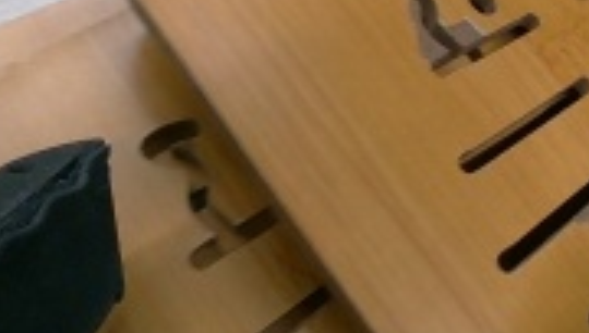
[request] Calculate the distance from point x=538, y=298 to point x=93, y=158. In inches, please. Tell me briefly.
[reply] Point x=93, y=158 lies at a distance from point x=538, y=298 of about 2.6in.
[request] Which sits closer to the camera, point x=93, y=158 or point x=567, y=298, in this frame? Use a full sentence.
[reply] Looking at point x=93, y=158 and point x=567, y=298, what sits nearer the lens is point x=93, y=158.
[request] I want to know how far point x=538, y=298 is from the camera. In inches, please. Tell me briefly.
[reply] Looking through the camera, point x=538, y=298 is about 4.1in away.
[request] How far is point x=371, y=132 from where the picture was taken? In inches, please. Tell me briefly.
[reply] The camera depth at point x=371, y=132 is 4.2in.
[request] Depth of point x=250, y=285 from the viewer? In inches, please. Tell me briefly.
[reply] The image puts point x=250, y=285 at a depth of 4.3in.
